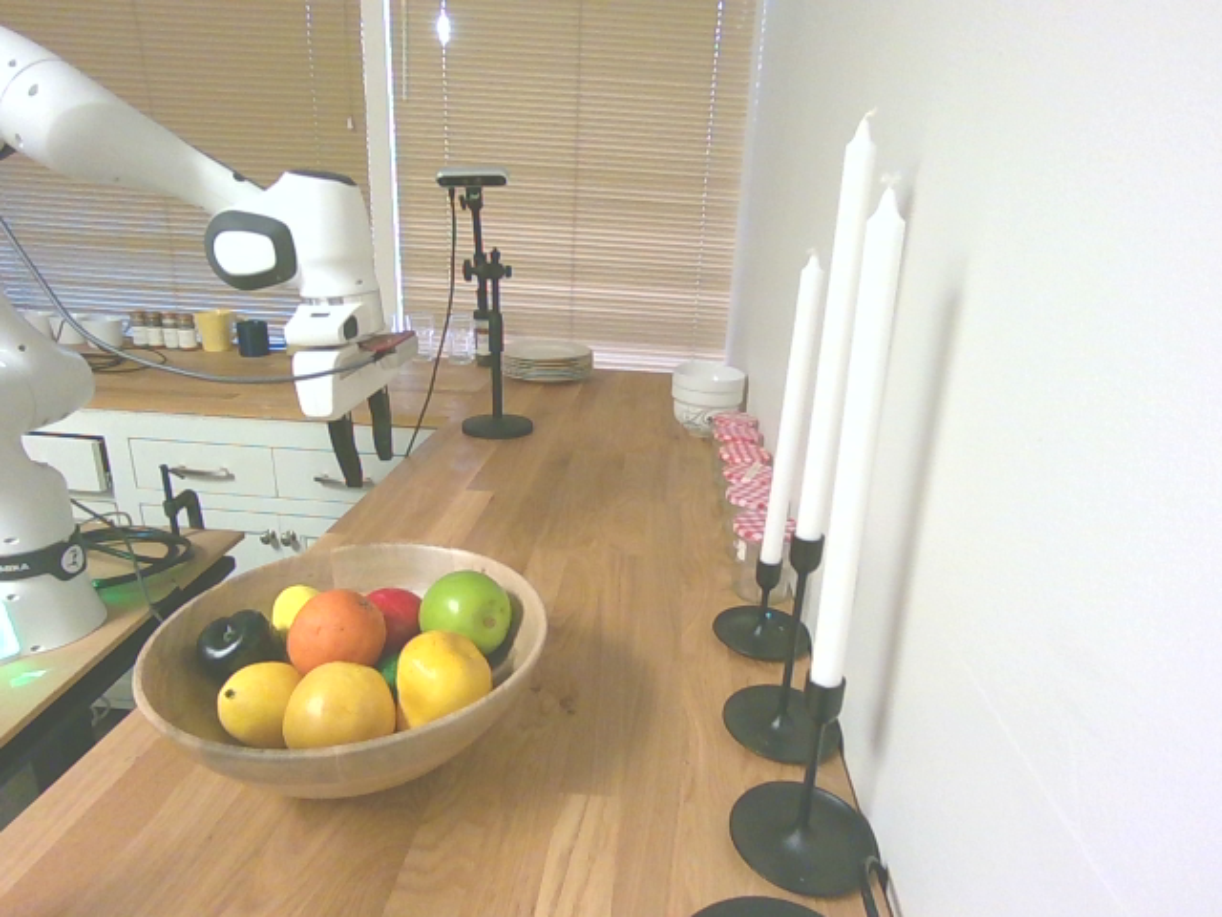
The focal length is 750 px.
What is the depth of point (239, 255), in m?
0.807
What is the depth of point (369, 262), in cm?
84.7
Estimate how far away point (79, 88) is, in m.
0.788
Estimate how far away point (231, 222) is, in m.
0.800
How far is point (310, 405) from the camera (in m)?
0.812
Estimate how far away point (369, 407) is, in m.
0.959
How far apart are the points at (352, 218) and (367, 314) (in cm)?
10.3
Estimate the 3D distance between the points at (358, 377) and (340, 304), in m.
0.087
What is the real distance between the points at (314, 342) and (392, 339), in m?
0.174
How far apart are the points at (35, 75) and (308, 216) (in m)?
0.305
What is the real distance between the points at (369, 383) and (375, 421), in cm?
7.7
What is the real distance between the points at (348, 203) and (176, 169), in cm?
24.9
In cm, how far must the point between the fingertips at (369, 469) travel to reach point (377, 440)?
4.7
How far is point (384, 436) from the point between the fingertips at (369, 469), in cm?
5.0
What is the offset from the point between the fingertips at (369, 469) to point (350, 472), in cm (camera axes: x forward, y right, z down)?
-5.1, -0.6, 0.4
